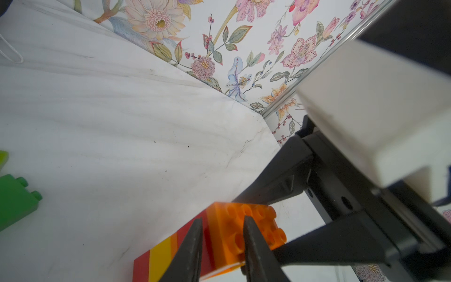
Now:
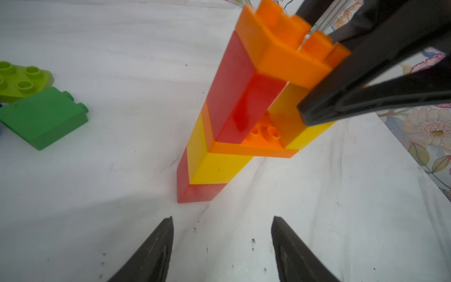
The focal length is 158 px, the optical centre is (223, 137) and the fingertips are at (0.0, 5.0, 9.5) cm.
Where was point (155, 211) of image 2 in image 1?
out of view
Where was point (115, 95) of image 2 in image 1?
[76, 176]
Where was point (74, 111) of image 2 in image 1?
[27, 203]
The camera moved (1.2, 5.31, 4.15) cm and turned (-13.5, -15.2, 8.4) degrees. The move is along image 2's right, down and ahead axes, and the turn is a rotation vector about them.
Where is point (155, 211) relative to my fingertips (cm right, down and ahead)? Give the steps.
Match in image 1: out of view, so can't triangulate
Depth ≈ 13.1 cm
Right of the camera ≈ -5.7 cm
Down from the camera ≈ 5.7 cm
Offset = (right, down, depth) − fingertips = (-5.7, 5.7, 13.1) − (0.0, 5.0, 9.5) = (-5.7, 0.7, 3.6) cm
Is that point where the fingertips would close? no
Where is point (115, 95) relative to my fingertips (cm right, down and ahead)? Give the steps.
Match in image 1: (76, 176)
Lens distortion: small, but non-square pixels can throw off triangulation
Depth ≈ 16.7 cm
Right of the camera ≈ -11.4 cm
Down from the camera ≈ -4.1 cm
Offset = (right, down, depth) − fingertips = (-11.4, -4.1, 16.7) − (0.0, 5.0, 9.5) = (-11.4, -9.1, 7.2) cm
Is that point where the fingertips would close? no
